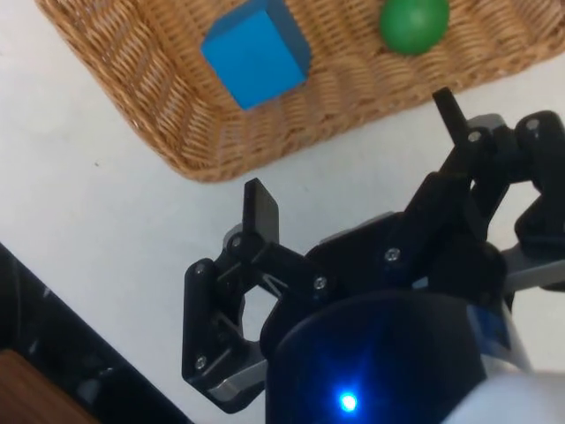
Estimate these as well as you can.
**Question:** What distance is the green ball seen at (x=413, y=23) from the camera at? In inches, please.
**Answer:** Close to 12.6 in.

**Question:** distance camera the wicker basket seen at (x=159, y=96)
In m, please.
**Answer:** About 0.390 m.

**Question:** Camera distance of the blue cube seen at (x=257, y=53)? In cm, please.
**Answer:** Roughly 33.1 cm.

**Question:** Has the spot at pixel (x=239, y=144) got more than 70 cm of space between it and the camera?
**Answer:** no

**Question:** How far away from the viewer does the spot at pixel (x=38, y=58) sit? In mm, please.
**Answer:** 426 mm, roughly.

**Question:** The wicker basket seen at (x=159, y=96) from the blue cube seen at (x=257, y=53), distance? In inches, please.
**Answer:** approx 3.7 in

